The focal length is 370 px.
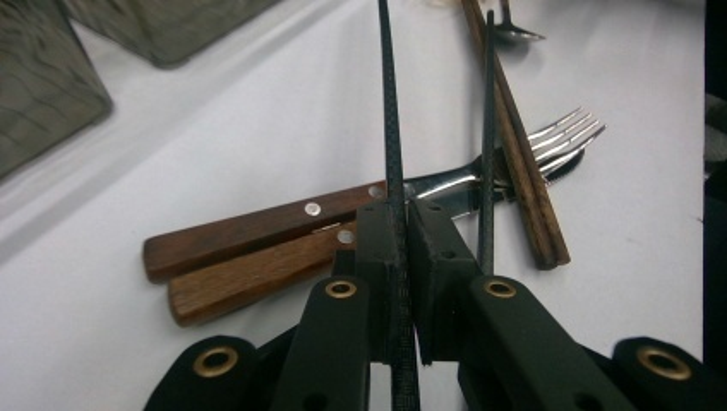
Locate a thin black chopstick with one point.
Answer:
(388, 103)

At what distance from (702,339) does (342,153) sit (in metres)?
0.166

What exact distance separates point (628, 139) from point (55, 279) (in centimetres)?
27.5

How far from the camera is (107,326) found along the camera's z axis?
0.121 metres

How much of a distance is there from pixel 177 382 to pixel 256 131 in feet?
0.464

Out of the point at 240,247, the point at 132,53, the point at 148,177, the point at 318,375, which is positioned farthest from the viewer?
the point at 132,53

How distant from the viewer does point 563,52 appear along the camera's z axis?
25.0 cm

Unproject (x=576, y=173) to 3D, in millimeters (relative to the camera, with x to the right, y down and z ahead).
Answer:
(108, -16, 188)

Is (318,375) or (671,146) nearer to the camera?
(318,375)

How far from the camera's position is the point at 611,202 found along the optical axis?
0.589 ft

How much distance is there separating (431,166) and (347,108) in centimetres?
5.4

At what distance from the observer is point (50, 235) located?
136 millimetres

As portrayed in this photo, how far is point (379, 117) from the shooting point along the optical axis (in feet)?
0.631

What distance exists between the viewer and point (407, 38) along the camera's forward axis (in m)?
0.235

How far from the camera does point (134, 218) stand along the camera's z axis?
0.473 ft

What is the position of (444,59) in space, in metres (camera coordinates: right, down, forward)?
(0.050, -0.090, 0.228)

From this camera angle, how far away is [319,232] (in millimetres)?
138

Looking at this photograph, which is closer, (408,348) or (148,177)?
(408,348)
